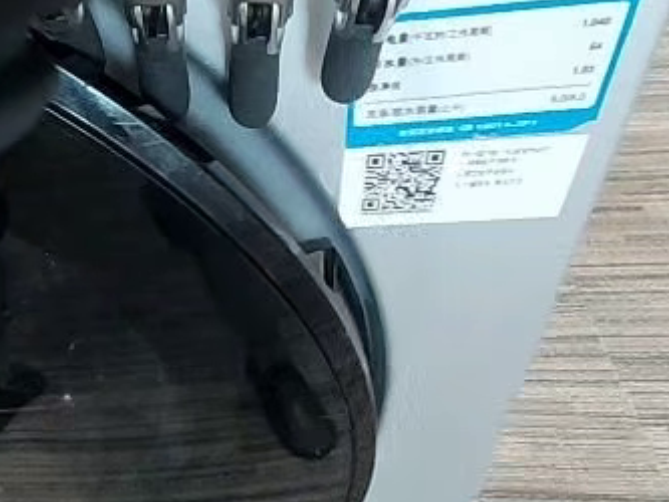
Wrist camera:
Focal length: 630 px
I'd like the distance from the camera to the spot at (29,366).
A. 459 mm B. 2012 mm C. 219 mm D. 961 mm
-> C. 219 mm
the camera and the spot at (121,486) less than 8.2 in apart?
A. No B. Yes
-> A. No
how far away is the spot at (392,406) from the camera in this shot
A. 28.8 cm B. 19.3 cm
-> A. 28.8 cm
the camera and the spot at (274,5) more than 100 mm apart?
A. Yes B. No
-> A. Yes
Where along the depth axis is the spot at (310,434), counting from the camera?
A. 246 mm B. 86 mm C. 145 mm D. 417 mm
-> A. 246 mm
